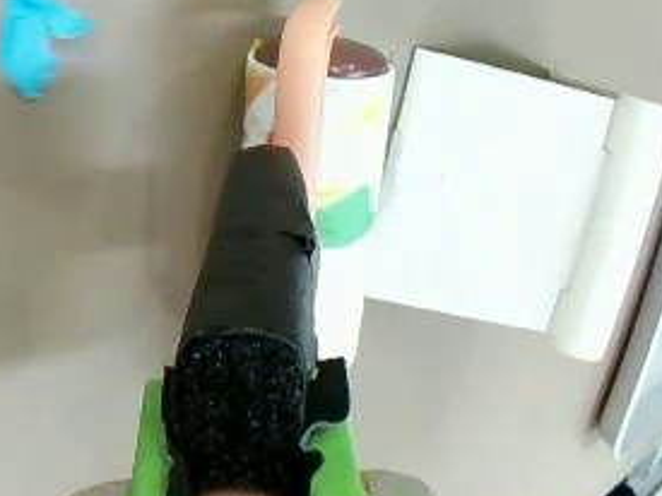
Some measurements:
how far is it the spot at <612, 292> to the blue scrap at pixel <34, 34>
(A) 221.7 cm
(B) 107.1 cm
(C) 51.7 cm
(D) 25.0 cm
(D) 25.0 cm

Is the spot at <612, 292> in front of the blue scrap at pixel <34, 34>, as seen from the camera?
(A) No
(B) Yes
(A) No

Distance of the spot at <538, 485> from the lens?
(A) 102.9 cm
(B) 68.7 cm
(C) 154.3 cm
(B) 68.7 cm

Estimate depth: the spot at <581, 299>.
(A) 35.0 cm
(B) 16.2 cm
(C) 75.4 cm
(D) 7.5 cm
(A) 35.0 cm

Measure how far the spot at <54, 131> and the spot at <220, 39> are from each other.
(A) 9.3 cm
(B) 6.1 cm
(B) 6.1 cm

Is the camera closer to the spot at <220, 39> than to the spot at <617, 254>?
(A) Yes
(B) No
(A) Yes

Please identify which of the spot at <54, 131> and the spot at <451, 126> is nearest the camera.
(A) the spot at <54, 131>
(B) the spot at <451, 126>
(A) the spot at <54, 131>

